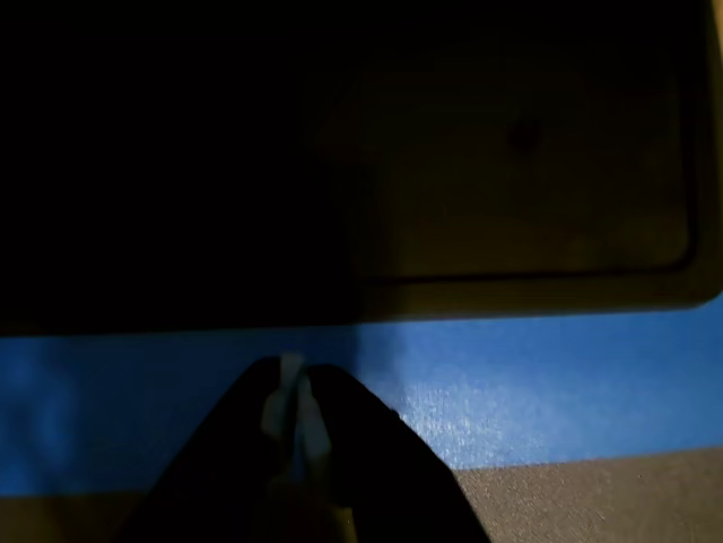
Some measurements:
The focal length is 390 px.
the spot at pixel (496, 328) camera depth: 123 millimeters
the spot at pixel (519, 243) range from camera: 121 millimeters
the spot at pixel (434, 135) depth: 119 millimeters
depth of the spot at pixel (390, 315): 121 millimeters
